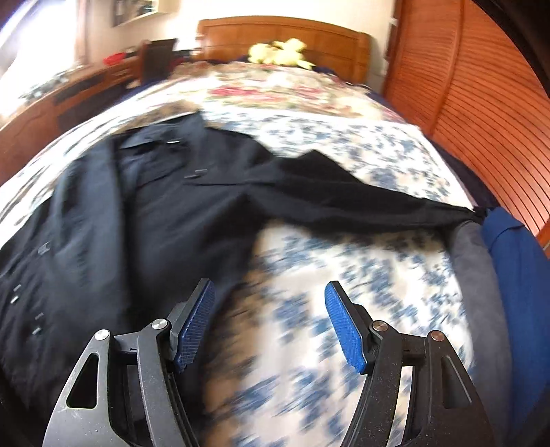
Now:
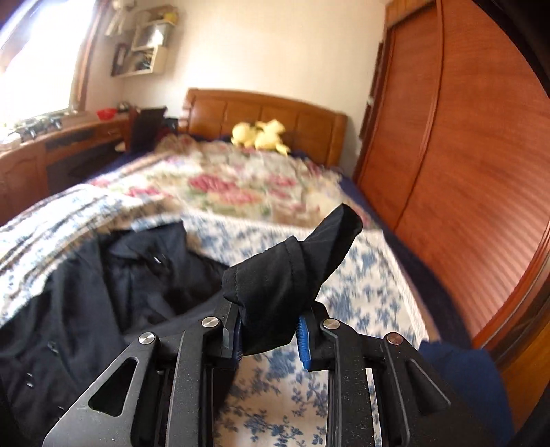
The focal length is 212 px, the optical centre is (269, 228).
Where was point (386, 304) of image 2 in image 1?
[434, 187]
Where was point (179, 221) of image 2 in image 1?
[198, 112]
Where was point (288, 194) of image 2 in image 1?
[315, 97]
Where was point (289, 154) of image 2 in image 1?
[312, 68]
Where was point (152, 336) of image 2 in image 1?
on the gripper
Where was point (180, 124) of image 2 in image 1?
[194, 53]
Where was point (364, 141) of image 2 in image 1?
[390, 60]
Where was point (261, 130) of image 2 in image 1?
[280, 48]
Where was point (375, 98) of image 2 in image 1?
[398, 20]
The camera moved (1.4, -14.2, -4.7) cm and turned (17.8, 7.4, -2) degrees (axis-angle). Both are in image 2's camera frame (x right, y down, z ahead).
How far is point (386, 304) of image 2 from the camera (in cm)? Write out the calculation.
Match in image 1: (434, 187)
Lens distortion: too large to triangulate
Estimated depth ≈ 42.3 cm
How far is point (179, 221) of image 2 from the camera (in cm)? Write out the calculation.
Match in image 1: (198, 112)
Lens distortion: too large to triangulate
Estimated depth ≈ 56.8 cm
